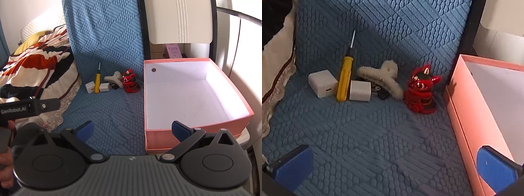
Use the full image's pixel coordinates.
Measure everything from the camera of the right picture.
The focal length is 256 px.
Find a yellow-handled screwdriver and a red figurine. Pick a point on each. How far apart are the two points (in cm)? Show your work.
Yellow-handled screwdriver: at (345, 79), depth ≈ 48.8 cm
Red figurine: at (420, 88), depth ≈ 49.4 cm
Difference across the image ≈ 14.8 cm
Depth difference = 49.4 − 48.8 = 0.6 cm
Distance = √(difference across the image² + depth difference²) = √(14.8² + 0.6²) = 14.8 cm
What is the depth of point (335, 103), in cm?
49.1
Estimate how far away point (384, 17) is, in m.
0.470
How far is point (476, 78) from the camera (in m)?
0.497
